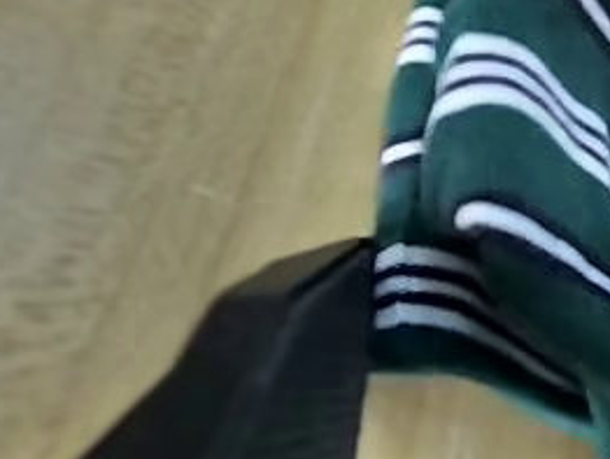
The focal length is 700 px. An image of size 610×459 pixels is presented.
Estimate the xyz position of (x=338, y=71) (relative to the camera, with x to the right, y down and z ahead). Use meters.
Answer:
(0.006, -0.027, 0.121)

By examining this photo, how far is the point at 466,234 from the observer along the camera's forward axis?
0.090 metres

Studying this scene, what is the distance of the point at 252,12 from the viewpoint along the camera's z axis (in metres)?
0.119

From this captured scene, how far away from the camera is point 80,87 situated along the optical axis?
0.109 m

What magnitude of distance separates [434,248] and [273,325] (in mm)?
27

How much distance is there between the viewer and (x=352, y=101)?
12.0cm

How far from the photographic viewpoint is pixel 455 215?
90 millimetres

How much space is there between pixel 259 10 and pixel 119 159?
0.034 metres

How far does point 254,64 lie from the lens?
4.62 inches

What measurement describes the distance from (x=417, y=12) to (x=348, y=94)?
0.072ft

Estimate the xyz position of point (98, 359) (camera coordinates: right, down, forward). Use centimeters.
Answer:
(-2.6, 1.7, 10.1)

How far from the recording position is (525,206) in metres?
0.089

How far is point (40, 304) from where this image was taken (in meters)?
0.101

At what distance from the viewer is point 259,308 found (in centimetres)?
8.3

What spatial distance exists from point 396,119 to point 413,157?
0.013m

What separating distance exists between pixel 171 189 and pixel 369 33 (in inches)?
1.73

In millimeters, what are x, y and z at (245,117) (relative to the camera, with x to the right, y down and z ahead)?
(-9, -18, 115)
